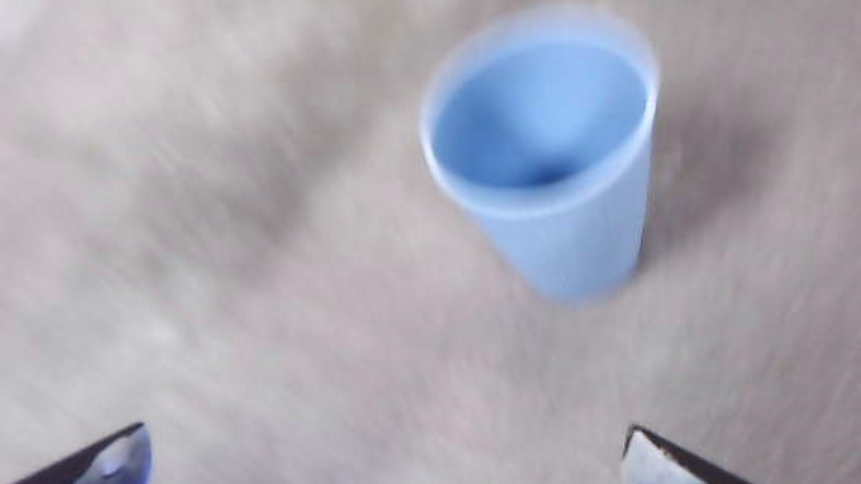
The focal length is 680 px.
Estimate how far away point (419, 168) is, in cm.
38.5
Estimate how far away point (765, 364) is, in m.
0.27
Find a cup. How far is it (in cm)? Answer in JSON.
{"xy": [540, 109], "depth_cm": 27.8}
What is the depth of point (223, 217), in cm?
42.7
